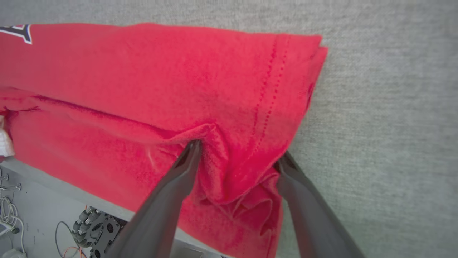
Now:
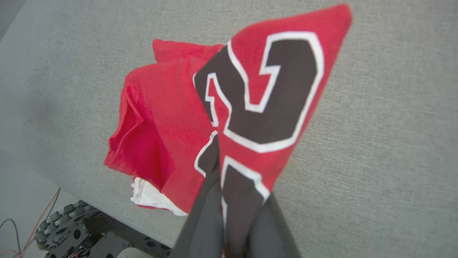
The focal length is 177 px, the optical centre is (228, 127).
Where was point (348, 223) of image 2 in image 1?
out of view
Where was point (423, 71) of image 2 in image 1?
out of view
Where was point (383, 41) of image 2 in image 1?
out of view
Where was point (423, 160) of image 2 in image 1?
out of view
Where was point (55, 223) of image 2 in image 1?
[86, 222]
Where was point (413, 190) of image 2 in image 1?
out of view
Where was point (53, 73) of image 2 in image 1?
out of view
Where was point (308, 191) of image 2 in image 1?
[424, 118]
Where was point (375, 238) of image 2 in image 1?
out of view
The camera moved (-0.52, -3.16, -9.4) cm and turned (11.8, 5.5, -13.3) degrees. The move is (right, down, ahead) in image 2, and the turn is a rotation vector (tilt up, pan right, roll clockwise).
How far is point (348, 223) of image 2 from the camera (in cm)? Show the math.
Match in image 1: out of view, so can't triangulate
Depth by eye ≈ 15.7 cm
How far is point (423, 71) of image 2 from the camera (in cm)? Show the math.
Match in image 1: out of view, so can't triangulate
Depth by eye ≈ 16.6 cm
